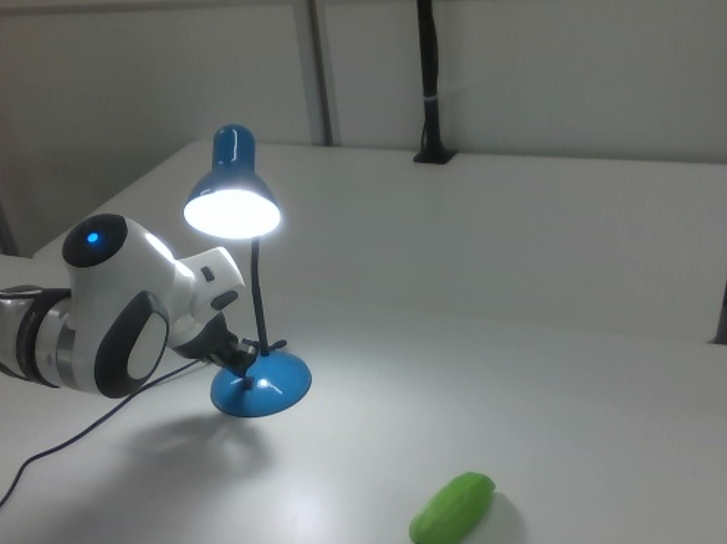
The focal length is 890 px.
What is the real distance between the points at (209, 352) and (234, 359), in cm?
8.7
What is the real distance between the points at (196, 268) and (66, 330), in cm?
17.8
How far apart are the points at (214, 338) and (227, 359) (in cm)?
7.6
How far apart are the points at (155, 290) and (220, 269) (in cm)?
10.5
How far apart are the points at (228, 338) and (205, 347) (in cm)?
3.8
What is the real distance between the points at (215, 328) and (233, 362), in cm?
10.1
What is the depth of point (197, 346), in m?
1.035
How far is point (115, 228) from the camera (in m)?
0.876
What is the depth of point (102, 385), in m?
0.878
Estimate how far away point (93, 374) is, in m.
0.870
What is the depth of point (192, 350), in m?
1.039
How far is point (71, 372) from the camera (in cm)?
88.2
